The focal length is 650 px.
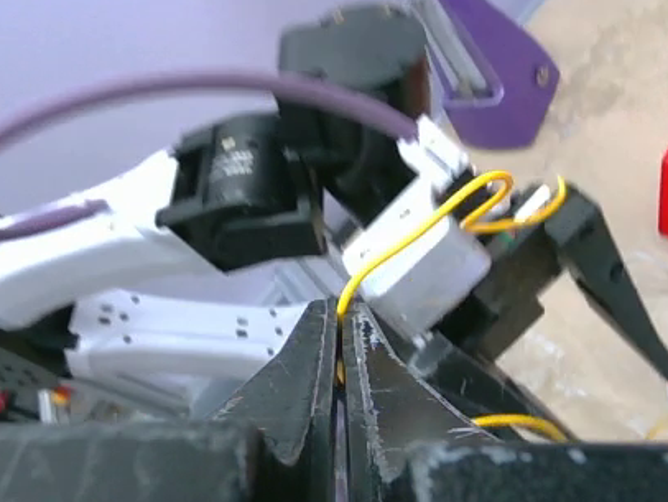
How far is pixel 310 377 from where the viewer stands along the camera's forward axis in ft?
0.315

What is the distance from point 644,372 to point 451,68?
0.341m

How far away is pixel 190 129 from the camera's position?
27.92 inches

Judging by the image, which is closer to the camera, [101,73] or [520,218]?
[520,218]

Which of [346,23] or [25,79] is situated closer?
[346,23]

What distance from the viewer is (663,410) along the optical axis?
482 millimetres

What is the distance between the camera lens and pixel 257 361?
0.507m

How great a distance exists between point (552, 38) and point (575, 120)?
132 millimetres

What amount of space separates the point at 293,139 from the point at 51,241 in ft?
0.591

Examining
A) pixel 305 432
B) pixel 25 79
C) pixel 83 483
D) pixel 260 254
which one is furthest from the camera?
pixel 25 79

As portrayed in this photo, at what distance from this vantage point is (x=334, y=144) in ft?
0.977

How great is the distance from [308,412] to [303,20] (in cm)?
68.3

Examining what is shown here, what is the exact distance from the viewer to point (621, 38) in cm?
66.4

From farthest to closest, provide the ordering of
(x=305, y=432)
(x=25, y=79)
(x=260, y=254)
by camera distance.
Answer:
(x=25, y=79), (x=260, y=254), (x=305, y=432)

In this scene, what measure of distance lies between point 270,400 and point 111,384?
72.3 cm

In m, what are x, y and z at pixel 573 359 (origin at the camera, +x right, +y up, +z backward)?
(0.203, -0.092, -0.546)

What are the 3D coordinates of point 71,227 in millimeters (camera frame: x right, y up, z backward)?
(-156, 14, -386)

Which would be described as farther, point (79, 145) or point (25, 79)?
point (79, 145)

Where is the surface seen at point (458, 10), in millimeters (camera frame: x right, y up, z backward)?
(117, 225, -600)

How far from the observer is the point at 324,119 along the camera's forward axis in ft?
0.936

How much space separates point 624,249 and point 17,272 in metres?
0.476

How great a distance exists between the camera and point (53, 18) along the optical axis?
1.971 ft

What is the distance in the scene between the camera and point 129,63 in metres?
0.648
